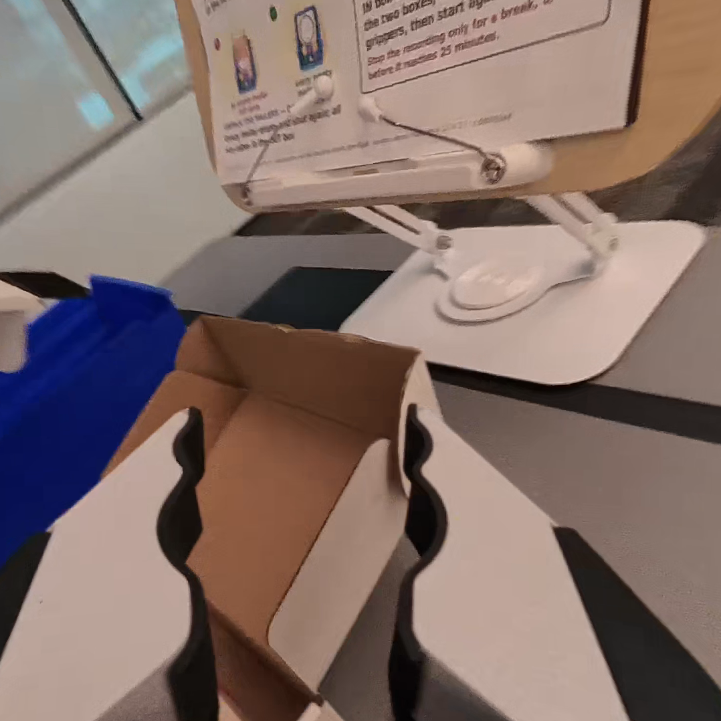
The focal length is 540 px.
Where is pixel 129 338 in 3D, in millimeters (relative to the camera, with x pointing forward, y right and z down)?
(407, -179, -13)

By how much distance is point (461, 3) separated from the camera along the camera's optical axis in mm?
259

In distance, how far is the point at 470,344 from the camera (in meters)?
0.39

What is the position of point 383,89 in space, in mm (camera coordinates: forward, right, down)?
(299, 8, -129)

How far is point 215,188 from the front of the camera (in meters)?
3.28

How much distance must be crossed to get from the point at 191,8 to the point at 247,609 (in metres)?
0.39

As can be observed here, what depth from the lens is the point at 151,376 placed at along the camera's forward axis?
0.43m

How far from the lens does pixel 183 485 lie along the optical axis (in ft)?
0.32

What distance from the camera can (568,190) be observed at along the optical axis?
25.2 cm

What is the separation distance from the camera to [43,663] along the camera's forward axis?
6.0 centimetres

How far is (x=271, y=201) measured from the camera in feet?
1.19

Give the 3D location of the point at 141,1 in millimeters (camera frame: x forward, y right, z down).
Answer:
(2967, -1122, -1736)

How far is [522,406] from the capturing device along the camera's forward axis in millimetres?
331
